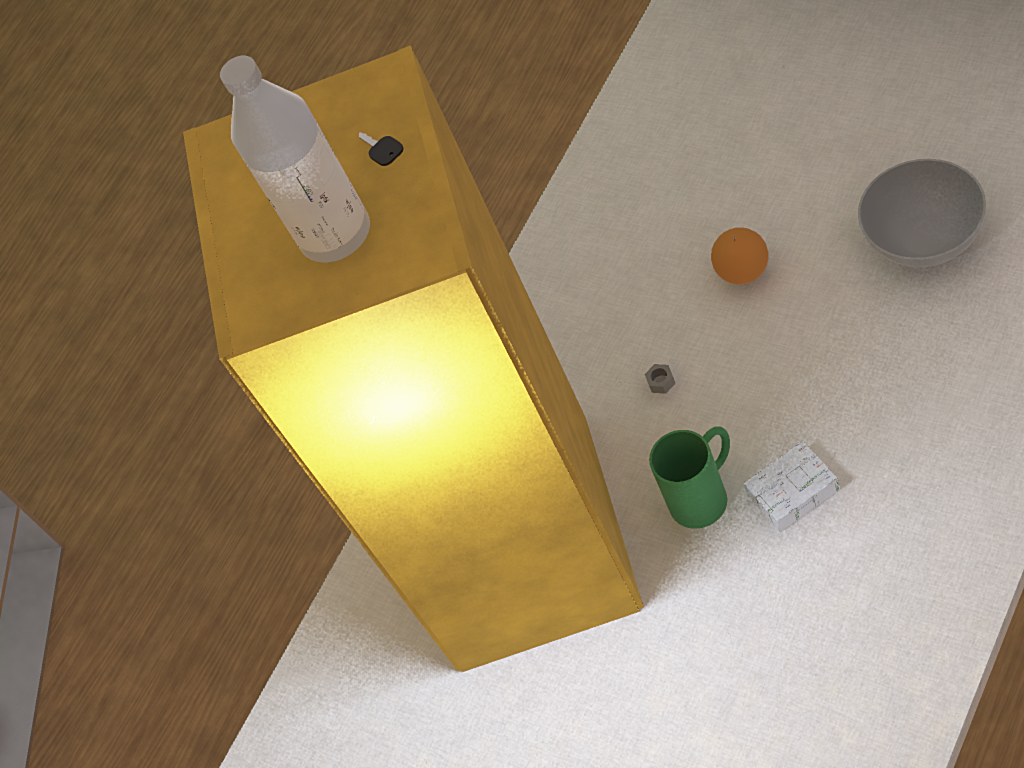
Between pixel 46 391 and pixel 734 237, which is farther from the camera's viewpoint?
pixel 46 391

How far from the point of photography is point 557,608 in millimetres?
2009

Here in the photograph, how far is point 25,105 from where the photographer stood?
3.842m

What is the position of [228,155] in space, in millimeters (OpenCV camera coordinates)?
(-265, -214, 1651)

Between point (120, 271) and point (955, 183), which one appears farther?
point (120, 271)

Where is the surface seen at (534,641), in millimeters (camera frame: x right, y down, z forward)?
(26, 300, 2060)

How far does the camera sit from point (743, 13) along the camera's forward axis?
2.508 m

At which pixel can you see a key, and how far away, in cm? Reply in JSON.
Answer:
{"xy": [383, 149], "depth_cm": 159.7}

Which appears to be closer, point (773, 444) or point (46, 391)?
point (773, 444)

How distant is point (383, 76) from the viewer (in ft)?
5.414

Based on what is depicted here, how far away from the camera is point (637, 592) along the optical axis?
2044mm

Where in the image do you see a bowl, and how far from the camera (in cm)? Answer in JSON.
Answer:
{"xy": [922, 212], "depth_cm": 224.0}

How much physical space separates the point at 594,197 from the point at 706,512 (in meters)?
0.539

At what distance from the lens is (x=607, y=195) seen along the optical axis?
2.402 m

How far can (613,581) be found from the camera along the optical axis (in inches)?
78.26

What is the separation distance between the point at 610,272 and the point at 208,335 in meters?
1.241

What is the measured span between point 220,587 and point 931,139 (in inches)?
56.96

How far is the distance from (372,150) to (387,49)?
2085mm

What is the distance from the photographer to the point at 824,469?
6.756 ft
